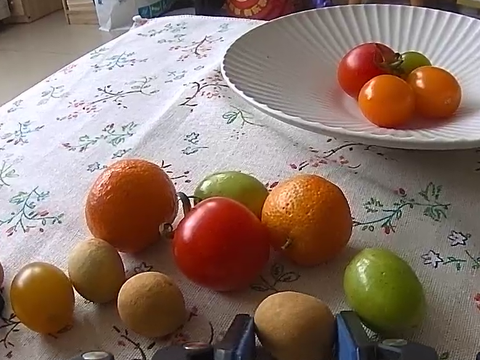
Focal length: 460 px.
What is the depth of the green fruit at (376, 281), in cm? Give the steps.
True size ~ 3.4 cm
Edge pixels: (354, 256), (416, 327)
Apparent size = sqrt((416 - 354)**2 + (327 - 256)**2) = 94 px
Depth = focal length * true size / apparent size = 460 * 3.4 / 94 = 16.6 cm
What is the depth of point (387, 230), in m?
0.201
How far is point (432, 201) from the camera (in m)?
0.213
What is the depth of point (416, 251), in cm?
19.0
